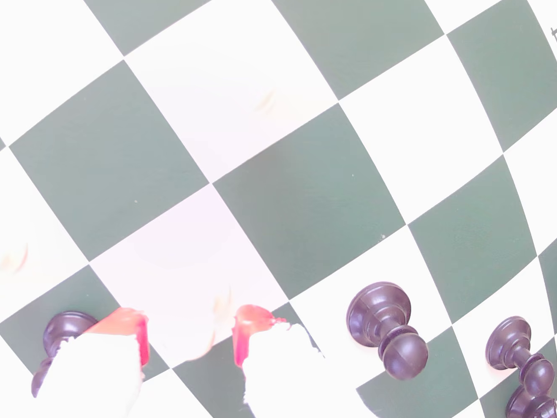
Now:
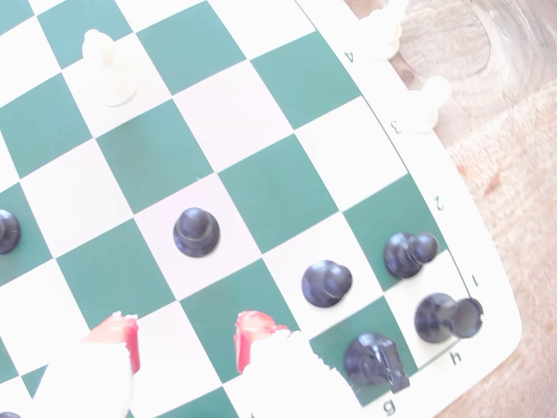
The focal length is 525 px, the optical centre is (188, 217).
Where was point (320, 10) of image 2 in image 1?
out of view
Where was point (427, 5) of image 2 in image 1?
out of view
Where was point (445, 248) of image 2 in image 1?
out of view
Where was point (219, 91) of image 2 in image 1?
[411, 90]
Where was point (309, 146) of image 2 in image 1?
[519, 173]
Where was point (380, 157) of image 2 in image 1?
out of view
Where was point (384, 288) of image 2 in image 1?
[556, 332]
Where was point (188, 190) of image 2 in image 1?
[373, 255]
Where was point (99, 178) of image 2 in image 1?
[233, 251]
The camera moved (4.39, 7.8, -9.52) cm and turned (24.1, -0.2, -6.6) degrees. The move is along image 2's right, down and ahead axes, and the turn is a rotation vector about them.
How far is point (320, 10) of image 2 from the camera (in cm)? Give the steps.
Match in image 1: out of view, so can't triangulate
Estimated depth ~ 21.9 cm
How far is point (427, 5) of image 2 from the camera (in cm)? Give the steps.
Match in image 1: out of view, so can't triangulate
Estimated depth ~ 21.9 cm
